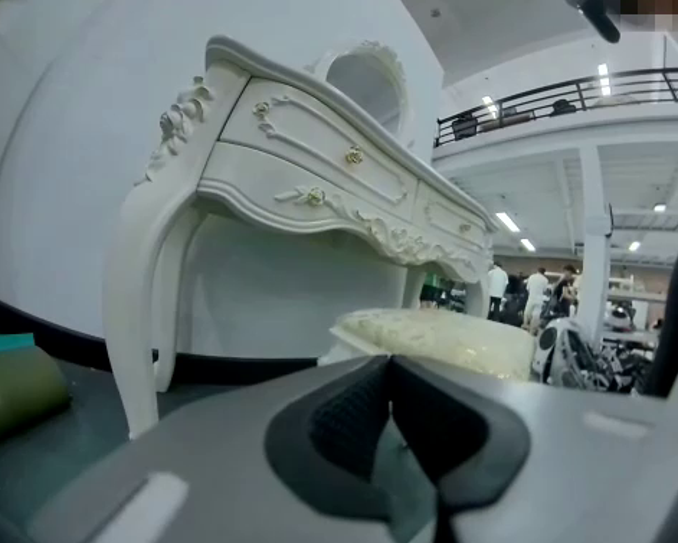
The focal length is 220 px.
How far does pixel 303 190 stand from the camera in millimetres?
303

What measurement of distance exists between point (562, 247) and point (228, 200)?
728.3 cm

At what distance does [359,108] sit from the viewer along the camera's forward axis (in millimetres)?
312

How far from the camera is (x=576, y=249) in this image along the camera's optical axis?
11.839 feet

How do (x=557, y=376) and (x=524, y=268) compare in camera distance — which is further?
(x=524, y=268)

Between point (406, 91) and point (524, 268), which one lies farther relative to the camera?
point (524, 268)

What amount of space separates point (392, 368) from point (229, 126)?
34.2 cm

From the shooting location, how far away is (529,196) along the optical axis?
2878 millimetres

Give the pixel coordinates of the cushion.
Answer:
(444,342)

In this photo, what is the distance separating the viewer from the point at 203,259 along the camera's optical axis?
620mm

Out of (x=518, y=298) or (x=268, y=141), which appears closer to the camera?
(x=268, y=141)

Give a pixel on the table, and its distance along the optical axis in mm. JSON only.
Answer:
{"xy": [321, 167], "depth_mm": 315}

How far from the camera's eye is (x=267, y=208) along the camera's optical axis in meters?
0.286

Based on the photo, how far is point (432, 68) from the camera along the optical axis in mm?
971

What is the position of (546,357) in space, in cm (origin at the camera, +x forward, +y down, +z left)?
(90.7, 57.2, -120.5)

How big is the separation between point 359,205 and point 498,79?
533.5cm

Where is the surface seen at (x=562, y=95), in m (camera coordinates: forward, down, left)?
(1.408, -2.442, -2.990)

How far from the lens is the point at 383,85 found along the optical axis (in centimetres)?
85.2

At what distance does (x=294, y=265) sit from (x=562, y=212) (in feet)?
16.531
